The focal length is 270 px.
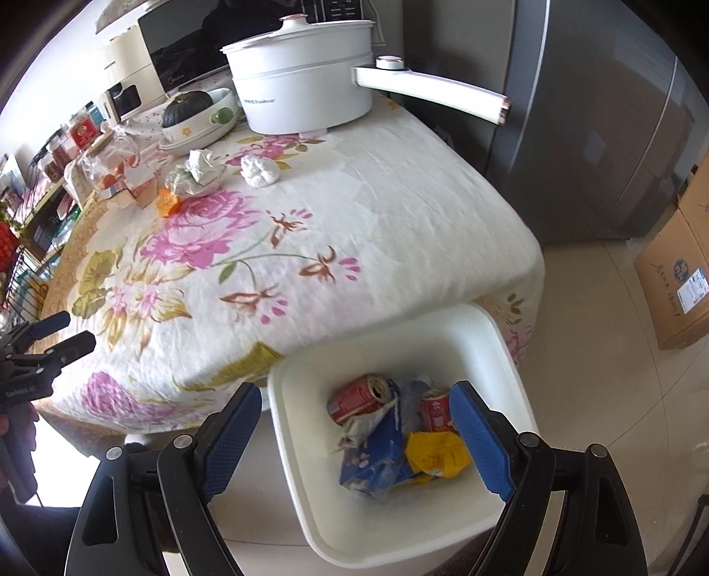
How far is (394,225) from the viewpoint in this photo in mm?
244

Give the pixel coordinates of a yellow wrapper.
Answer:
[437,454]

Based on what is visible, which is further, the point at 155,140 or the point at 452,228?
the point at 155,140

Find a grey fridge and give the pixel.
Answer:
(612, 111)

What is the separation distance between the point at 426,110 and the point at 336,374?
683mm

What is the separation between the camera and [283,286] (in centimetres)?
22.1

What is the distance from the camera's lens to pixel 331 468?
29.9 cm

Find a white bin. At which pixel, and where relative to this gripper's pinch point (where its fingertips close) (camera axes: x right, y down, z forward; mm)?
(501,350), offset (136, 0, 102)

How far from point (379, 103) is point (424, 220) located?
32.7 centimetres

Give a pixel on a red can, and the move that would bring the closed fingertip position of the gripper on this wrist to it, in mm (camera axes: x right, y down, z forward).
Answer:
(359, 399), offset (3, 83, 232)

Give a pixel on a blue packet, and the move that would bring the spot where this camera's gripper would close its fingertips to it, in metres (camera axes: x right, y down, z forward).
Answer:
(381, 457), offset (0.028, 0.130, 0.152)

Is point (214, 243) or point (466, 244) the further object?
point (214, 243)

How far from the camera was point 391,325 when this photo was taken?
0.682 ft

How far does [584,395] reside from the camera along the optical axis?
1.385ft

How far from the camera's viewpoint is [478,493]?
0.793 feet

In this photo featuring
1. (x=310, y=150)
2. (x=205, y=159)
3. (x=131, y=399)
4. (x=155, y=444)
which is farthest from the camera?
(x=155, y=444)

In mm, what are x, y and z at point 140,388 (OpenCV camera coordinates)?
(-211, 75, 197)

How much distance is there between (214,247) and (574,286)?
75.9 centimetres

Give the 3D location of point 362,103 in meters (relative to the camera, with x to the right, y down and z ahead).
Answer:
(0.009, -0.318, 0.328)

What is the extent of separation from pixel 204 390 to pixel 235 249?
0.141m

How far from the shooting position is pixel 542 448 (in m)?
0.063

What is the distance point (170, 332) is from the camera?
209 mm
